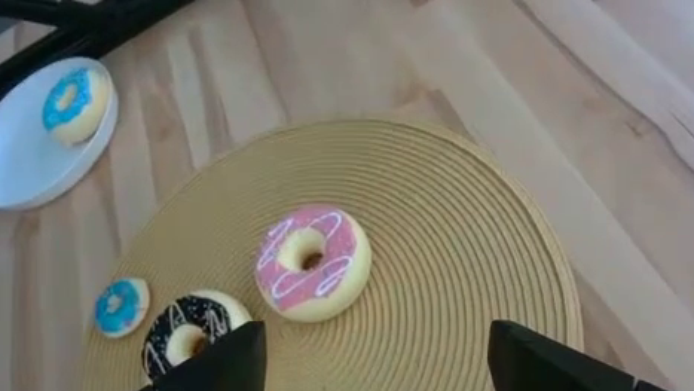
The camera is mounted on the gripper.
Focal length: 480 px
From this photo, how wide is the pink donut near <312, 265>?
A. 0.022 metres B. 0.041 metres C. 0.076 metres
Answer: C
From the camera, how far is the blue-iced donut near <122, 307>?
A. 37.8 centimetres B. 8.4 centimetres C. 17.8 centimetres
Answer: A
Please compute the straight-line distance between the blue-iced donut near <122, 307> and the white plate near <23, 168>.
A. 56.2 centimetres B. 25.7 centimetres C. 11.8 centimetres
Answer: B
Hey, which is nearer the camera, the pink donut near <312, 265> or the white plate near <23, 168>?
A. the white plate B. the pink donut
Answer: B
